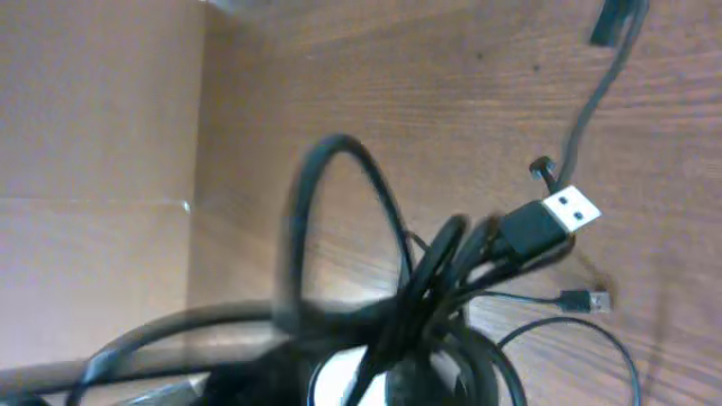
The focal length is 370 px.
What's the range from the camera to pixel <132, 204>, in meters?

0.70

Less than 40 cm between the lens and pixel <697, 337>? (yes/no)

yes

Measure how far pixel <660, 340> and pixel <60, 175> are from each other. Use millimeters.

802

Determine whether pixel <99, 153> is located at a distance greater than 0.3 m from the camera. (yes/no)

yes

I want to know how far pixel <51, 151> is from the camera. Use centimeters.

60

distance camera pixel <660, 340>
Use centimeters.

22

